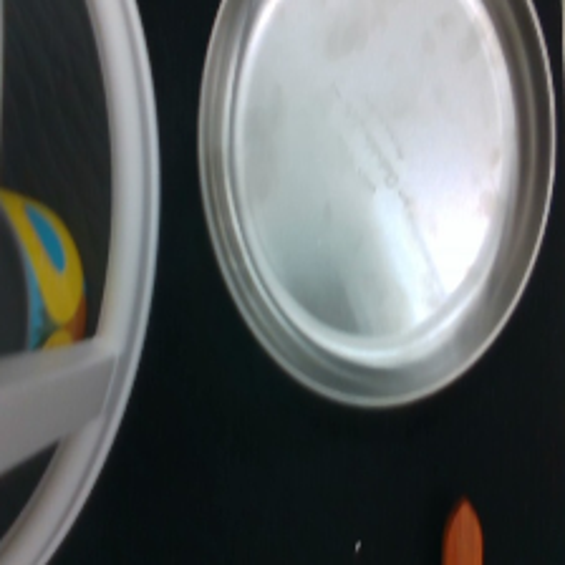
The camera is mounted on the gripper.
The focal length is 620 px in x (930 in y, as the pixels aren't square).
Question: Depth reading at pixel column 293, row 253? Reply in plain English.
Answer: Depth: 11.8in.

Question: If I'm looking through this camera, how far away is pixel column 293, row 258? Reply in plain English.
Answer: Approximately 11.8in.

Question: depth from camera for pixel column 147, row 374
Reply in plain English.
Answer: It's 11.9in away.

